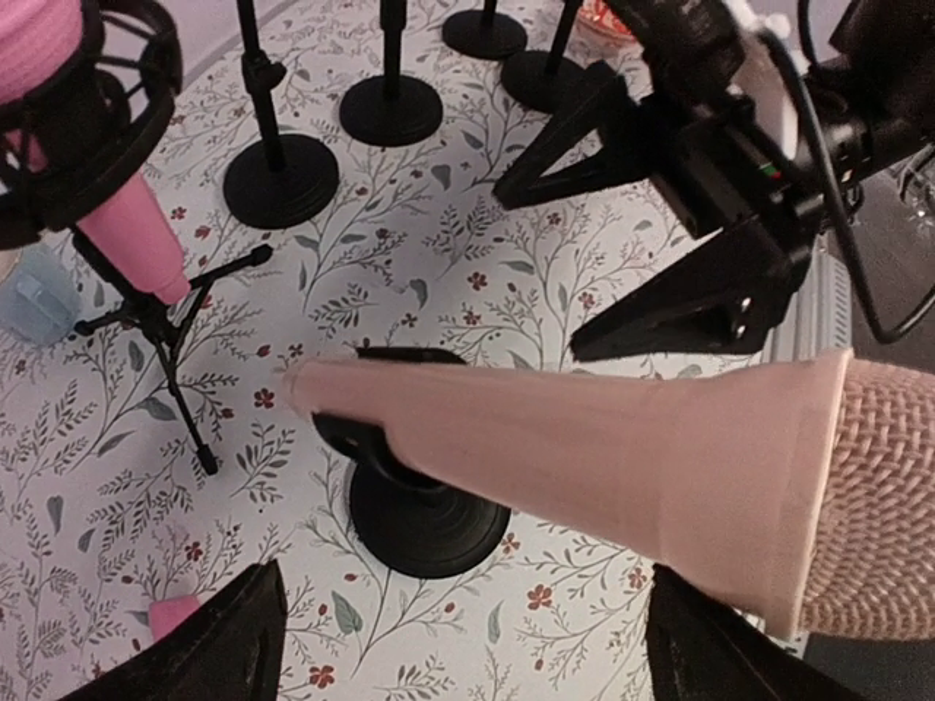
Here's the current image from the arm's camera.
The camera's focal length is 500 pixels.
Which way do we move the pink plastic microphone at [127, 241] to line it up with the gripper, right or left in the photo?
right

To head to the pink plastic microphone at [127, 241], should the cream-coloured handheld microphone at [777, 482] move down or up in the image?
up

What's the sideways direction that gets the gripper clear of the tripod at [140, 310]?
right

